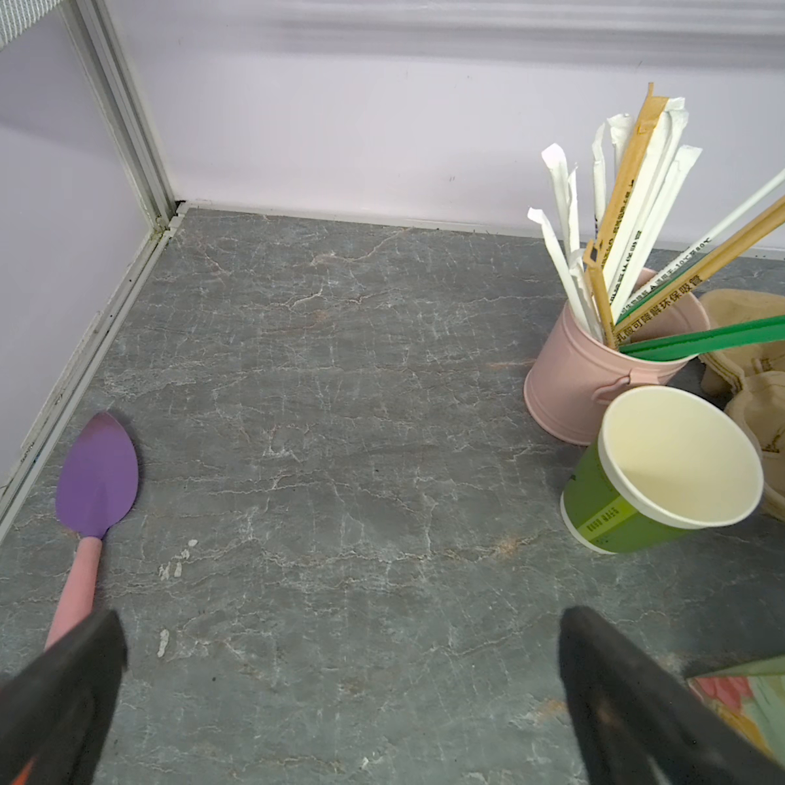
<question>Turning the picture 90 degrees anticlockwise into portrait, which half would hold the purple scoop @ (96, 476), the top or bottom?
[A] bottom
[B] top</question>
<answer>[A]</answer>
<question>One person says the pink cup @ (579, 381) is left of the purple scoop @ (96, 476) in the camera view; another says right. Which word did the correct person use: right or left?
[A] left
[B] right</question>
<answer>[B]</answer>
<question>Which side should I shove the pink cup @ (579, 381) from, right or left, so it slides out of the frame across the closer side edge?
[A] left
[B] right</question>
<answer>[A]</answer>
